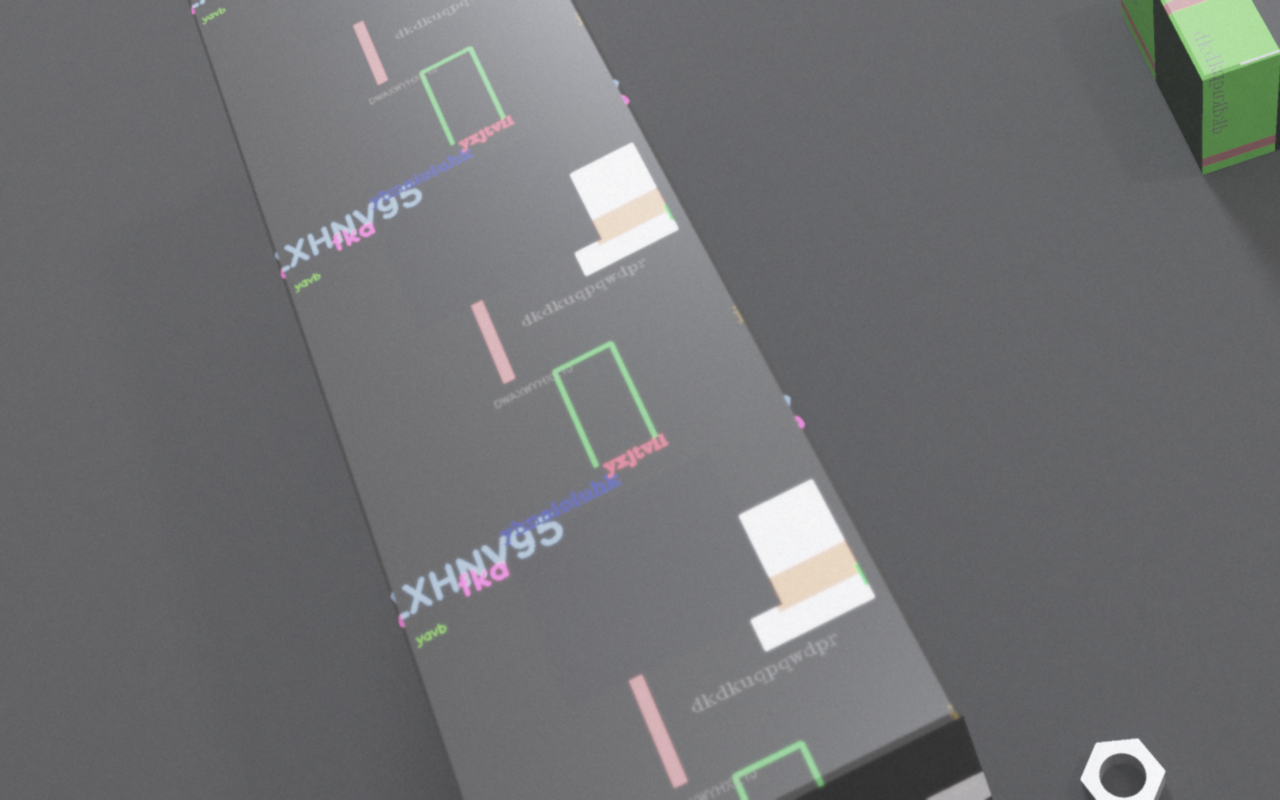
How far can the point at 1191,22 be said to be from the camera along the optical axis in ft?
1.452

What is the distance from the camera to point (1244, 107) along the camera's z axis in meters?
0.446

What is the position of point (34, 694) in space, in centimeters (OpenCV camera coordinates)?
(-17.4, 8.4, 49.0)

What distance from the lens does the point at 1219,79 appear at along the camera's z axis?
435mm

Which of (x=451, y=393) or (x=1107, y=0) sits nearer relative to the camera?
(x=451, y=393)

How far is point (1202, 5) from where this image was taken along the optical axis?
0.444 m

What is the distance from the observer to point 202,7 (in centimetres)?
32.0

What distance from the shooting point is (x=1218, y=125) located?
45.0cm

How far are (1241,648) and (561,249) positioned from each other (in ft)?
0.721

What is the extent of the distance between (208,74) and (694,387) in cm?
40.0

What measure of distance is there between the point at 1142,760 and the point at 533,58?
21.5 centimetres

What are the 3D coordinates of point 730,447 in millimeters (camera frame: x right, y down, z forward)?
(13, 7, 242)

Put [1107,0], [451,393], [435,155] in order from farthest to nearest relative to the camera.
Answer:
1. [1107,0]
2. [435,155]
3. [451,393]

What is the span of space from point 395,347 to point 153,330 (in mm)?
303

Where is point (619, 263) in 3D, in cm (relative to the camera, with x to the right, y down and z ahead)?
(-0.3, -2.1, 26.4)

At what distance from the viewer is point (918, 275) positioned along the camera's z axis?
47.8 cm

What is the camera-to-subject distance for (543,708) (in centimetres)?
23.1

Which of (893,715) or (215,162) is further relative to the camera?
(215,162)

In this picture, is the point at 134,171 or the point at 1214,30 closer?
the point at 1214,30

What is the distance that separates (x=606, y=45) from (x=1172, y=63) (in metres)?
0.182

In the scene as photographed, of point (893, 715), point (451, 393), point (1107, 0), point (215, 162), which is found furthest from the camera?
point (215, 162)

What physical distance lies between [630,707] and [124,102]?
1.452 feet

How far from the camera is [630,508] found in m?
0.242
